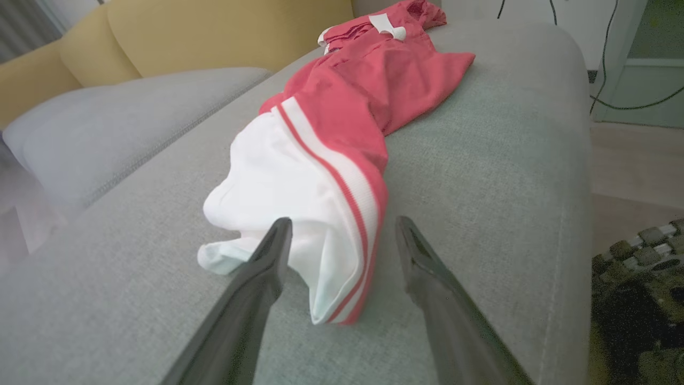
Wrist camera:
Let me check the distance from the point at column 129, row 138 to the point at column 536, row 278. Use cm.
69.3
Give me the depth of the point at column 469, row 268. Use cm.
14.4
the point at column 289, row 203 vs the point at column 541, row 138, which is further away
point at column 541, row 138
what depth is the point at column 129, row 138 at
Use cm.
52.6
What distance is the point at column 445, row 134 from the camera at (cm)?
22.4
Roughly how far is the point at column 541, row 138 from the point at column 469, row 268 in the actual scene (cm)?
13.4
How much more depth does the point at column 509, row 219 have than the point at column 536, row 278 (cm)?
2.5
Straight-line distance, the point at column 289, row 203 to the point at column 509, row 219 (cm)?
13.4
